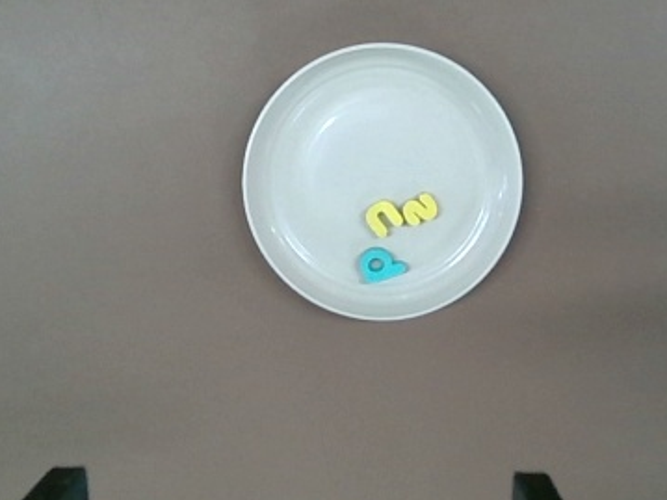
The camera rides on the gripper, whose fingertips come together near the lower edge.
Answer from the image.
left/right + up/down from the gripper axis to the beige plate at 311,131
0.7 inches left, then 3.4 inches up.
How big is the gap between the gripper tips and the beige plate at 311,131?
Roughly 15.1 inches.
